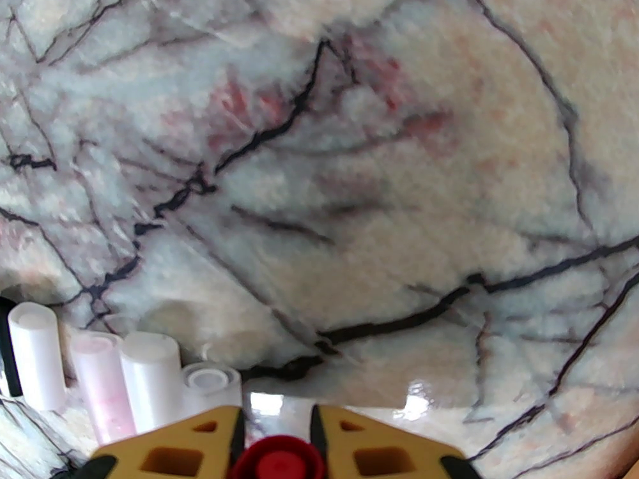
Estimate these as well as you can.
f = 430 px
If a robot told to pick up whichever of the white cap located at (32, 324) or the red cap located at (283, 467) is on the left grabbed the wrong one, which did it grab? -> the red cap
In a left-right flipped copy of this picture, which side would the white cap located at (32, 324) be on relative to the red cap located at (283, 467), left or right? -> right
If this were one lens of a stereo pair, which would show the larger disparity between left and right images: the white cap located at (32, 324) or the red cap located at (283, 467)? -> the red cap
